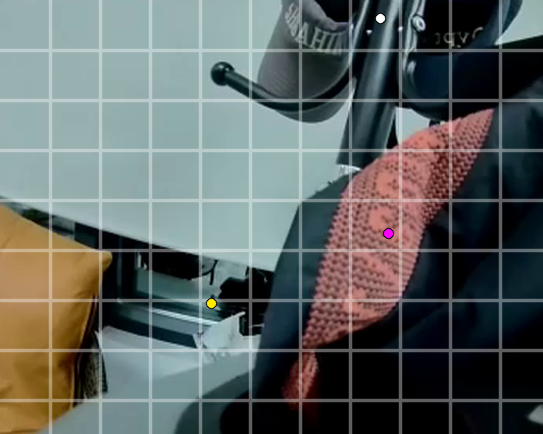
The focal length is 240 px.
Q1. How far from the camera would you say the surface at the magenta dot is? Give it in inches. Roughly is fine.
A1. 3 in.

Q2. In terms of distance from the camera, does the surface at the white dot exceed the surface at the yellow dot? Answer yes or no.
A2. No.

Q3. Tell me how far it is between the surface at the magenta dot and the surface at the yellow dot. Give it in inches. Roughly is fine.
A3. 37 in.

